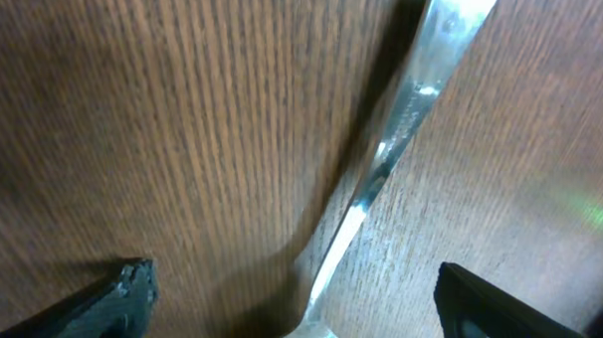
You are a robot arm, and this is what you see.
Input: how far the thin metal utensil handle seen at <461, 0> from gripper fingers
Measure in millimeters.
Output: Around 81 mm
